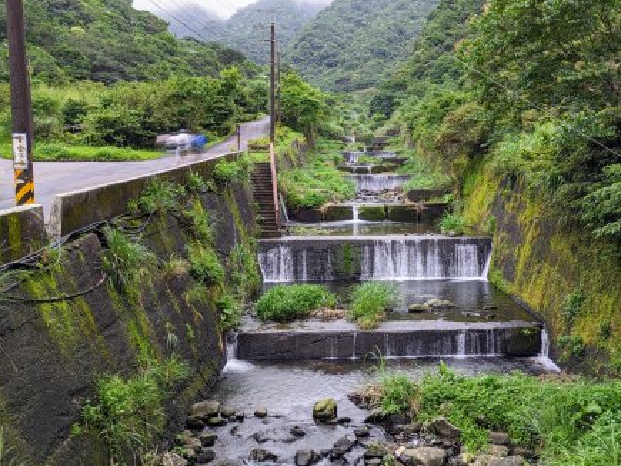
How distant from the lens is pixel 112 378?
22.8 ft

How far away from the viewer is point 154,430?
7526 millimetres

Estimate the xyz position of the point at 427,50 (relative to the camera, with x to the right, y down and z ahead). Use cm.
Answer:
(1205, -1871, 5709)

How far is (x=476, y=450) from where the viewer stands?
775cm

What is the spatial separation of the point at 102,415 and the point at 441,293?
10.6 m

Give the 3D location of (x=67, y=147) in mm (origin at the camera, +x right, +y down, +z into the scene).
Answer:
(-10323, -3635, 25044)

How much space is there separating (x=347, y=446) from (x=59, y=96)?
27826 millimetres

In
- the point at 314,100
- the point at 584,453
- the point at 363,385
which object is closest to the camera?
the point at 584,453

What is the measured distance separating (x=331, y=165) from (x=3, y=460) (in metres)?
31.0

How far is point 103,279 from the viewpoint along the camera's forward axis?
7.66 metres

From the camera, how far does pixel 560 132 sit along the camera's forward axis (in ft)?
33.8

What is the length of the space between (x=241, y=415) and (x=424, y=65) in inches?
2085

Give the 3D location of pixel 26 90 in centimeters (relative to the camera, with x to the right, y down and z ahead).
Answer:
(-394, -198, 822)

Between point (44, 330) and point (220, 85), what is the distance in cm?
3207

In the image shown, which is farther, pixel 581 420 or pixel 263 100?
pixel 263 100

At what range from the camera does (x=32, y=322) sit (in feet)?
19.7

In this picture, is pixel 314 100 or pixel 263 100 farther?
pixel 263 100

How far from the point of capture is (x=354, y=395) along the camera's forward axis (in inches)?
387

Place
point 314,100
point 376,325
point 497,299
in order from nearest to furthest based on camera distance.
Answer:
point 376,325 → point 497,299 → point 314,100

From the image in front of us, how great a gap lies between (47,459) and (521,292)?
1138 centimetres

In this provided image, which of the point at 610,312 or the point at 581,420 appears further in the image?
the point at 610,312

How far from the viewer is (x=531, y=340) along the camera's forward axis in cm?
1154

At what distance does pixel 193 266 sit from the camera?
11.3 m
